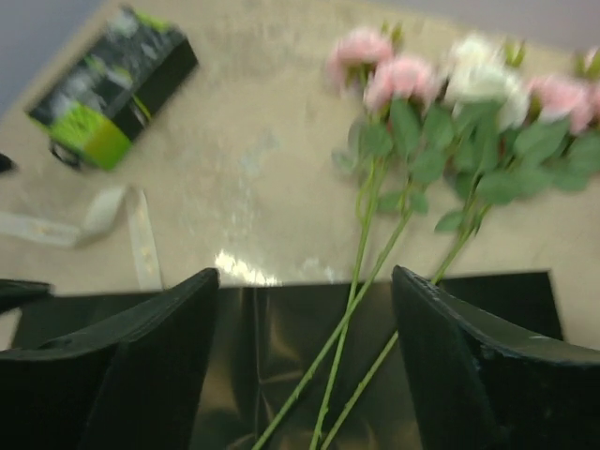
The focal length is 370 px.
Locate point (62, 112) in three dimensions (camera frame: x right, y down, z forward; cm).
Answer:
(-27.2, -13.2, 40.4)

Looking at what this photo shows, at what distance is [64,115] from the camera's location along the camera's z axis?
40.2cm

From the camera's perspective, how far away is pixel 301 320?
34.8cm

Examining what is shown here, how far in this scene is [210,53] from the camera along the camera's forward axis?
0.481 m

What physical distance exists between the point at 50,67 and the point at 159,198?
0.289m

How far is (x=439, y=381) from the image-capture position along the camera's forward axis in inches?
3.81

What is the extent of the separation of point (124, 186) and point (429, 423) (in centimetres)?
42.0

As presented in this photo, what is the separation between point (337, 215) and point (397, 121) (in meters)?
0.108

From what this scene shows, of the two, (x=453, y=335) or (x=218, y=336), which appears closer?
(x=453, y=335)

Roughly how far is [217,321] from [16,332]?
21.6 centimetres

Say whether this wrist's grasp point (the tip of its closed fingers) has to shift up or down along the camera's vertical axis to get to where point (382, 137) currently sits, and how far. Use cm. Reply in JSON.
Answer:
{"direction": "up", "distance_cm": 10.8}

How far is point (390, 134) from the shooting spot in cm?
36.1

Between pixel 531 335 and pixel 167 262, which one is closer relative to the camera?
pixel 531 335

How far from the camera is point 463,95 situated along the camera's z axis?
350 millimetres

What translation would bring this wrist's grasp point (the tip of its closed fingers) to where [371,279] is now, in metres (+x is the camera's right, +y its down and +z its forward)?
(0.060, 0.027, 0.186)

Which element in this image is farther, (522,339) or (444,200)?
(444,200)

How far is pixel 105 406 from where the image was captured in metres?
0.067

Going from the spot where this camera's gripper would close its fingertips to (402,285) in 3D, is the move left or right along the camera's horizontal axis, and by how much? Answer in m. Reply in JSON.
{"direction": "right", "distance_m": 0.036}

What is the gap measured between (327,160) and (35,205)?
1.141ft

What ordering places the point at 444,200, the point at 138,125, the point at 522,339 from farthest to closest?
the point at 138,125 > the point at 444,200 > the point at 522,339

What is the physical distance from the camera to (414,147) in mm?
344

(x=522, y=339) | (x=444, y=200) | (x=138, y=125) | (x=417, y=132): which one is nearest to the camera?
(x=522, y=339)

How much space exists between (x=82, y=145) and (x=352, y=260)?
0.307m

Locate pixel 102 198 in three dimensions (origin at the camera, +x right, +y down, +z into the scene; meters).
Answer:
(-0.218, -0.035, 0.390)

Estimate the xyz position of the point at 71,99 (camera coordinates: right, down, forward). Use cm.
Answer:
(-26.5, -14.7, 40.9)

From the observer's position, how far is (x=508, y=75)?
34.7cm

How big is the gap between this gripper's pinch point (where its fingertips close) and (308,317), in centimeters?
20.9
